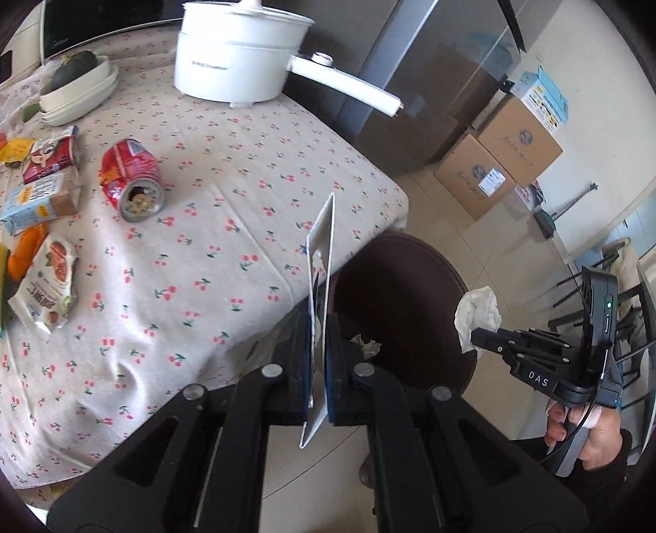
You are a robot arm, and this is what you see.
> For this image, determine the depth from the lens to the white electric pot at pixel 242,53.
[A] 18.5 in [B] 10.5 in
[B]
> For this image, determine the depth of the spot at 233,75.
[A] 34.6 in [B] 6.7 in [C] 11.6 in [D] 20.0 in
[C]
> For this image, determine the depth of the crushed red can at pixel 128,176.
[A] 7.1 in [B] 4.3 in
[A]
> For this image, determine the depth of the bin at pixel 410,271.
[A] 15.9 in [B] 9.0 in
[A]
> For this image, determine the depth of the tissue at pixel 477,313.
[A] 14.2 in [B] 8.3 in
[B]
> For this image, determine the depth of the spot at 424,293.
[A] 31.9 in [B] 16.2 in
[B]
